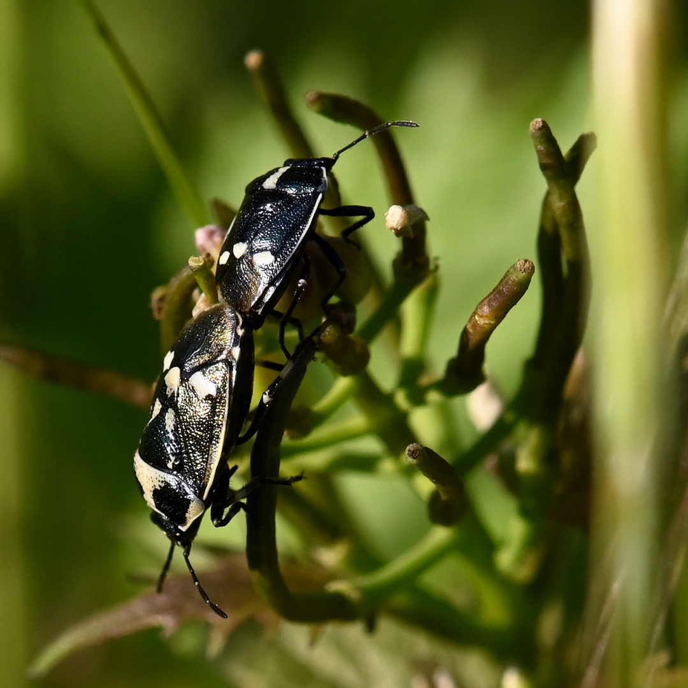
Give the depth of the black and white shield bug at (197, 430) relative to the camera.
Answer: 4.0 cm
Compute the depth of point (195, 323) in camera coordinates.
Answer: 3.9 cm
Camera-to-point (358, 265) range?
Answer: 3.9 cm
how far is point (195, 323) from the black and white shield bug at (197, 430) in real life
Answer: 0.3 cm
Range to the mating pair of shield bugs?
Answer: 3.9 cm
